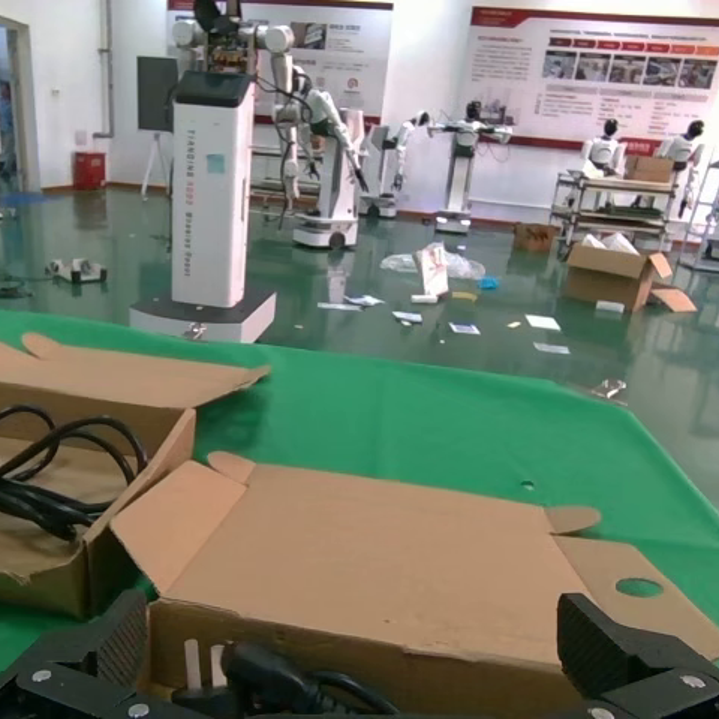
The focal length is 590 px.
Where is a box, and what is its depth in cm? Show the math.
Position in the image: (415, 590)
Opposite edges: (138, 563), (712, 624)
Size in the image = sqrt((712 - 138)**2 + (624 - 563)**2) = 577 px
Physical size ~ 30.6 cm
Distance = focal length * physical size / size in the image = 590 * 30.6 / 577 = 31.3 cm
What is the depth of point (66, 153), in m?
6.532
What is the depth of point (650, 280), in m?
4.389
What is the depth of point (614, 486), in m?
0.526
